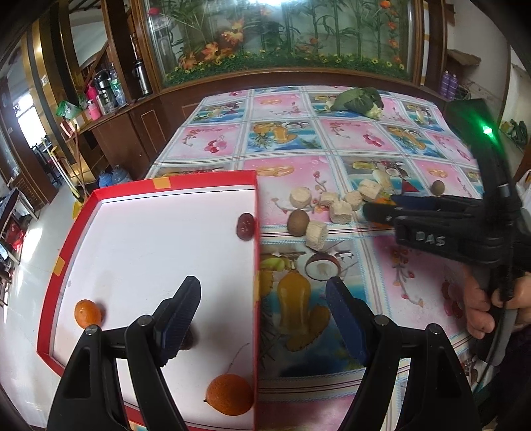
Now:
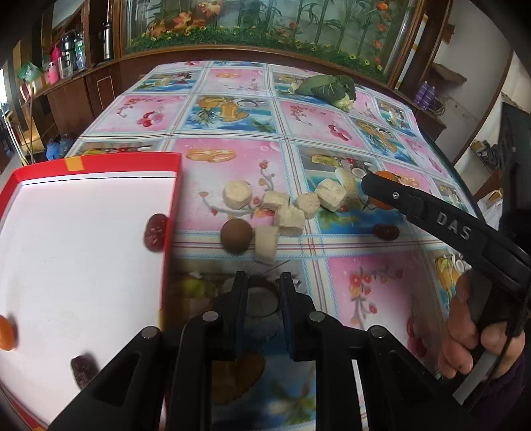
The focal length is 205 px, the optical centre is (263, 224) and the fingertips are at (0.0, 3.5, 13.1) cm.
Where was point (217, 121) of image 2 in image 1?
[273, 144]
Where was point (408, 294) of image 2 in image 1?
[441, 263]
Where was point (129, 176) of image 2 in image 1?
[212, 190]
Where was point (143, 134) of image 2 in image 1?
[213, 158]
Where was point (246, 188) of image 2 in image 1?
[306, 192]
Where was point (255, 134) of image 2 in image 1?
[306, 151]
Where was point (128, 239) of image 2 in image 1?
[219, 235]
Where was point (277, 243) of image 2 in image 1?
[333, 230]
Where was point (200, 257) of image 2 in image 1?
[278, 242]
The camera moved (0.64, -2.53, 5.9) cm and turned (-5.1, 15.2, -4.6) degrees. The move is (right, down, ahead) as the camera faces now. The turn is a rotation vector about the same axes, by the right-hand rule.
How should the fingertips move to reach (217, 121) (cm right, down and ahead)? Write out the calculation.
In image 1: (273, 144)
Lens distortion: too large to triangulate
Estimated depth ≈ 24.8 cm
Right of the camera ≈ -6.2 cm
Down from the camera ≈ -13.9 cm
Offset = (right, down, depth) - fingertips = (-6.2, -13.9, 24.8) - (0.0, 3.5, 13.1) = (-6.2, -17.4, 11.7) cm
Between the fingers? no
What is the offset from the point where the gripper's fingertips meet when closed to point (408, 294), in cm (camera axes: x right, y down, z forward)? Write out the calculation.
In image 1: (441, 263)
Lens distortion: too large to triangulate
Estimated depth ≈ 15.2 cm
Right of the camera ≈ 13.9 cm
Down from the camera ≈ 6.7 cm
Offset = (right, down, depth) - fingertips = (13.9, 6.7, 15.2) - (0.0, 3.5, 13.1) = (13.9, 3.2, 2.1) cm
Between the fingers? no
